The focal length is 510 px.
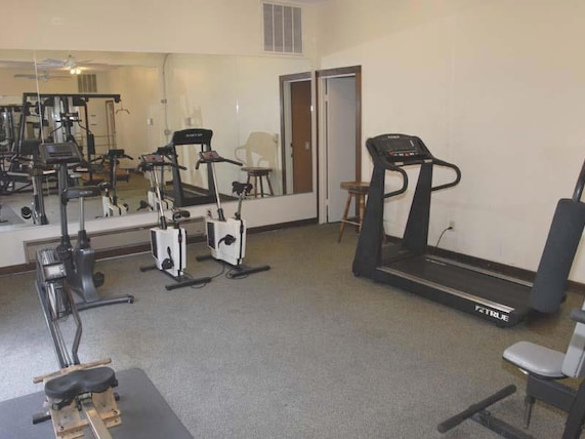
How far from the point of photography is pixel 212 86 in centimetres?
661

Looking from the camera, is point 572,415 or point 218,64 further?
point 218,64

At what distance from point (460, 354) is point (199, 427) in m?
1.87

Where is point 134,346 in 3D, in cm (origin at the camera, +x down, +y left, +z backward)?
(94, 118, -377)

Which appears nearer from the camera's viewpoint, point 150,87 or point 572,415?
point 572,415

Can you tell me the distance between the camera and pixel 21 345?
381 cm

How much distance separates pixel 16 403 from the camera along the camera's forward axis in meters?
3.01

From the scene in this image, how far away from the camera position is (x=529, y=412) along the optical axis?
8.95 feet

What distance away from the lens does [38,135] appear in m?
5.48

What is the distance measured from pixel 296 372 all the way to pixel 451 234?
3.10 metres

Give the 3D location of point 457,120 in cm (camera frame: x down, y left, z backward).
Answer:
(-106, -177, -549)

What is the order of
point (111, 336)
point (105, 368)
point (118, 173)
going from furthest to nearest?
point (118, 173) > point (111, 336) > point (105, 368)

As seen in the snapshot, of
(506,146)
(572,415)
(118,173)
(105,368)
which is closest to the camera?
(572,415)

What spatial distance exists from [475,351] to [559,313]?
3.60 ft

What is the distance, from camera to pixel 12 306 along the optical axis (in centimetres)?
458

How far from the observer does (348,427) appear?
9.06ft

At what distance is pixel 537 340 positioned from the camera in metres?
3.78

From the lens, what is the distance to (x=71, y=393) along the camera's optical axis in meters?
2.41

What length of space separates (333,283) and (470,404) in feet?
7.34

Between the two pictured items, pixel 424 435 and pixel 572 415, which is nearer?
pixel 572 415

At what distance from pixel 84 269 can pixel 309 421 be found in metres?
2.77

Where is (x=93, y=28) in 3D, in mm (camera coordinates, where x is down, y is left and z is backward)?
(-2100, 2185, -5557)

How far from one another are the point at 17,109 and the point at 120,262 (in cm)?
198
